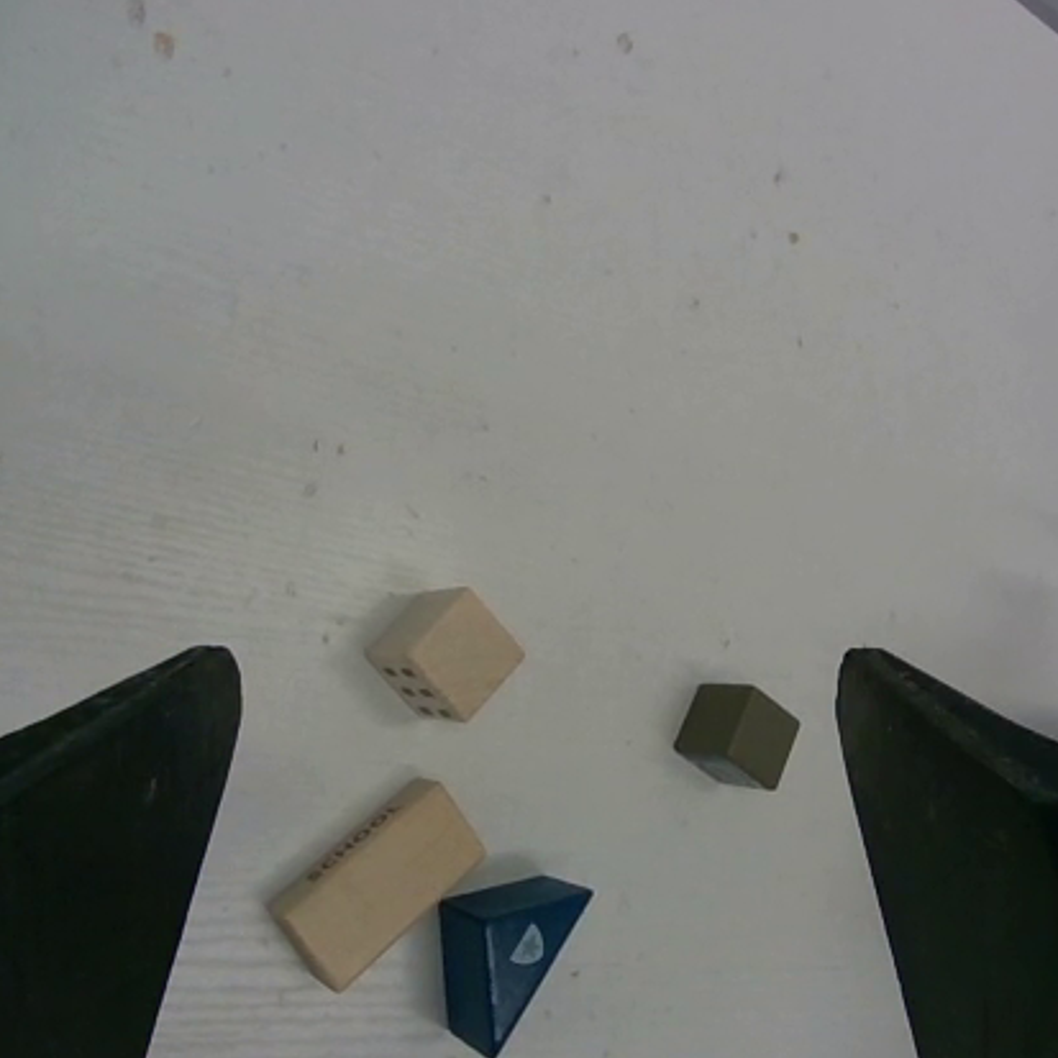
### Between the tan cube located at (444, 654) and the dark grey cube located at (739, 731), which would max() with key set to pixel x return, the tan cube located at (444, 654) or the dark grey cube located at (739, 731)?
the dark grey cube

### Which thirds line could the dark grey cube located at (739, 731) reach without crossing the centre of the frame: left or right?
right

